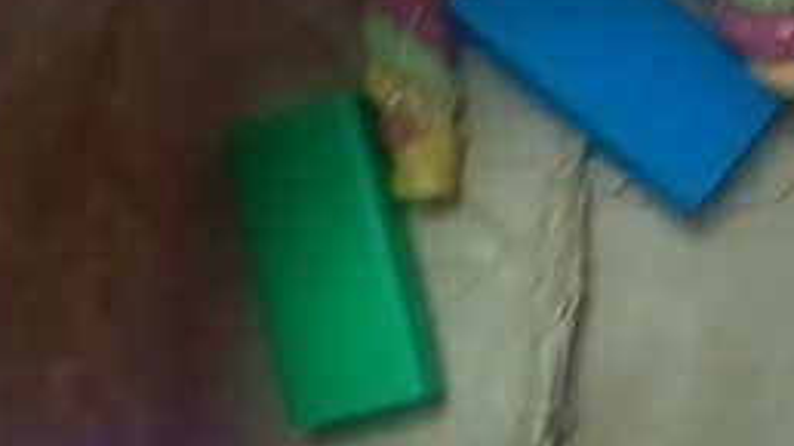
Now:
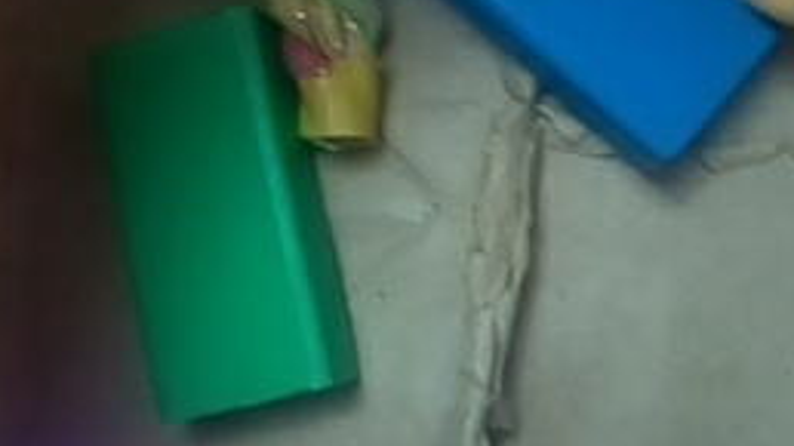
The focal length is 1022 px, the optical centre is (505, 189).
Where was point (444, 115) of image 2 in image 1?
[510, 172]
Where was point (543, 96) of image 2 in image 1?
[590, 155]
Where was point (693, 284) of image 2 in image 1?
[719, 306]
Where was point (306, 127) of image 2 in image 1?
[399, 188]
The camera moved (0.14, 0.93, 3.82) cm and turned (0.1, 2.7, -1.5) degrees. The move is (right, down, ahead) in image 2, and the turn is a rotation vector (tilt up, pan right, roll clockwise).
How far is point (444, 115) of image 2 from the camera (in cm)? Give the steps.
In image 1: (510, 172)
Lens distortion: small
With the camera's turn undone = (510, 172) rotated by (-0.1, -2.7, 1.5) degrees = (462, 173)
Shift in y = 173 - 115 = 58 px
Pixels from centre = 173 - 189 = -16 px
Depth = (focal length × move down - pixels from centre × move ahead) / shift = (1022 × 0.93 - (-16) × 3.82) / 58 = (950.46 - (-61.12)) / 58 = 1011.58 / 58 = 17.4 cm
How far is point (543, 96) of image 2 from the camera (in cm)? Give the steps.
In image 1: (590, 155)
Lens distortion: small
With the camera's turn undone = (590, 155) rotated by (-0.1, -2.7, 1.5) degrees = (542, 158)
Shift in y = 158 - 96 = 62 px
Pixels from centre = 158 - 189 = -31 px
Depth = (focal length × move down - pixels from centre × move ahead) / shift = (1022 × 0.93 - (-31) × 3.82) / 62 = (950.46 - (-118.42)) / 62 = 1068.88 / 62 = 17.2 cm
